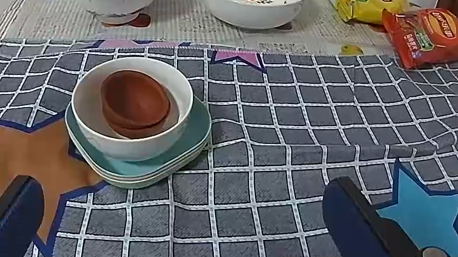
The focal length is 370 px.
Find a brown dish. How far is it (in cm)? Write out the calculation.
Location: (134, 102)
Edge pixels: (101, 104), (170, 104)
Size in pixels = 170 - 101 = 69 px
Physical size ~ 7.2 cm
Depth = focal length * physical size / size in pixels = 370 * 7.2 / 69 = 38.6 cm
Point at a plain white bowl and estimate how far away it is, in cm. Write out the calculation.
Location: (85, 102)
Edge pixels: (71, 102), (189, 114)
Size in pixels = sqrt((189 - 71)**2 + (114 - 102)**2) = 119 px
Physical size ~ 12.0 cm
Depth = focal length * physical size / size in pixels = 370 * 12.0 / 119 = 37.3 cm
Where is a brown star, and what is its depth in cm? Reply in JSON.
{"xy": [18, 150], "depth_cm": 37.1}
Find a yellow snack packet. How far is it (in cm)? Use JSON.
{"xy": [363, 2], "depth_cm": 60.5}
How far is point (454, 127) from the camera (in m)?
0.41
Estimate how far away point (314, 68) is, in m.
0.52
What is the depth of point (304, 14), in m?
0.65
